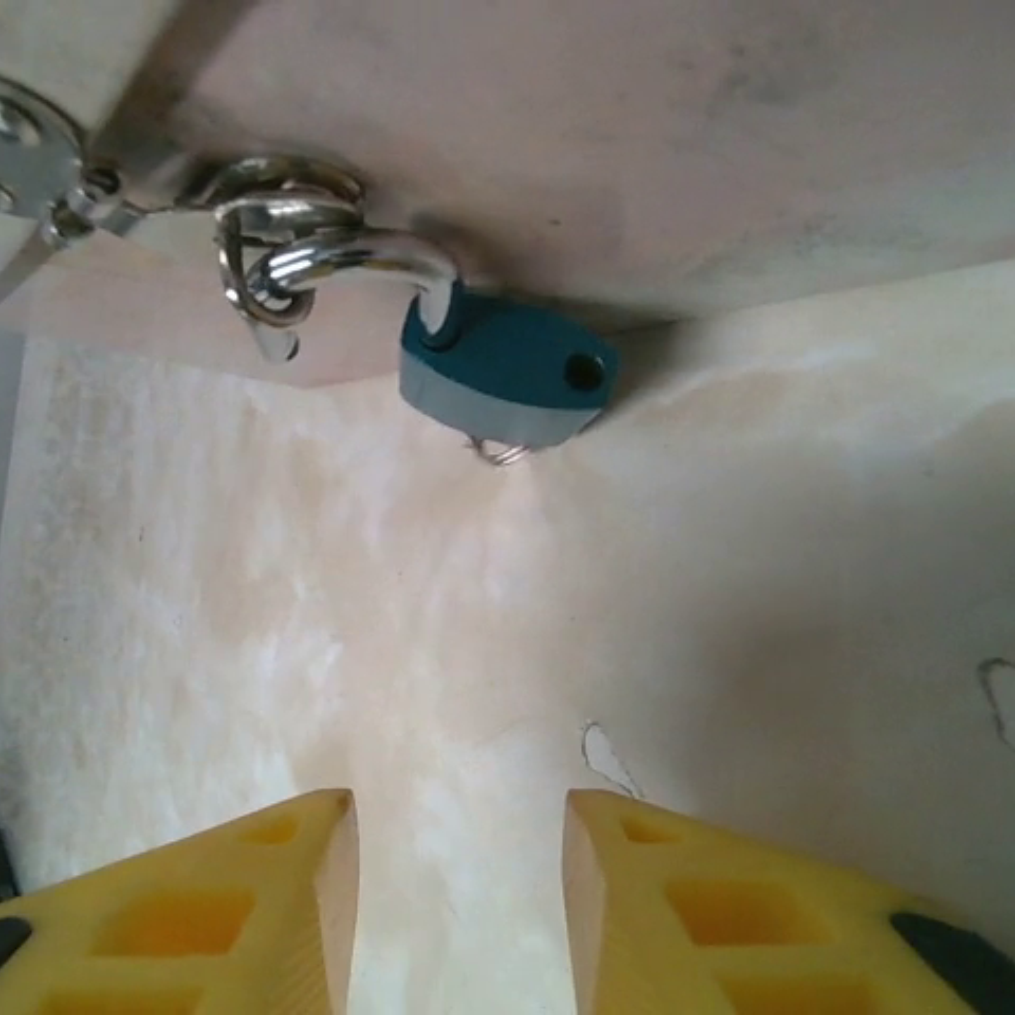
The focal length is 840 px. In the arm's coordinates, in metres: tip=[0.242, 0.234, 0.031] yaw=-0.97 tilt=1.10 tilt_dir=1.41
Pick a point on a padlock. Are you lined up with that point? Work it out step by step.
Padlock: at (508, 371)
Spot straight below the gripper: (609, 813)
Offset right in the image ~ 0.010 m (as if seen from straight overhead; perspective puts the point's pixel left of the landing spot)
Offset up in the image ~ 0.051 m
Image right, in the arm's axes = (cos(yaw), sin(yaw)) = (cos(-0.97), sin(-0.97)) = (0.565, -0.825)
Image up, in the arm's axes = (-sin(yaw), cos(yaw)) = (0.825, 0.565)
Move = offset right * image right + offset up * image up = 0.010 * (0.565, -0.825) + 0.051 * (0.825, 0.565) = (0.048, 0.021) m
Target = tip + move = (0.242, 0.234) + (0.048, 0.021) = (0.290, 0.255) m
Distance to move = sqrt(0.048**2 + 0.021**2) = 0.052 m
Lined up (within 0.02 m)? 0.052 >= 0.02, so no
